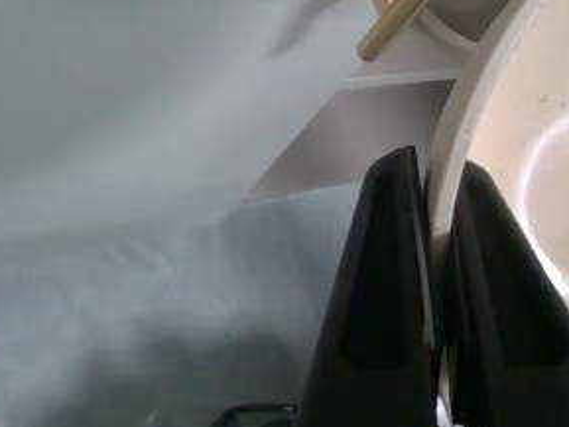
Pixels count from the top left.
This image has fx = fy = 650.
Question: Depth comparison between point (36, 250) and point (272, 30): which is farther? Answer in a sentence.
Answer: Between point (36, 250) and point (272, 30), the greater distance from the camera belongs to point (36, 250).

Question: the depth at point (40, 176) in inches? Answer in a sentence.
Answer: Point (40, 176) has a depth from the camera of 16.2 inches.

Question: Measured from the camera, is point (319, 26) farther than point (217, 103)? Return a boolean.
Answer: False

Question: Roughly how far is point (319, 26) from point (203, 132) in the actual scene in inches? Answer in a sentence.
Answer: The actual distance between point (319, 26) and point (203, 132) is close to 5.2 inches.

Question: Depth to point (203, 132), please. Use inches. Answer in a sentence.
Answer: Point (203, 132) is at a depth of 16.4 inches.

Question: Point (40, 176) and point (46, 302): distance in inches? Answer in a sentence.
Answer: The distance separating point (40, 176) and point (46, 302) is roughly 15.2 inches.

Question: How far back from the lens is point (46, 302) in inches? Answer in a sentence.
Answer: The picture puts point (46, 302) at a depth of 29.9 inches.

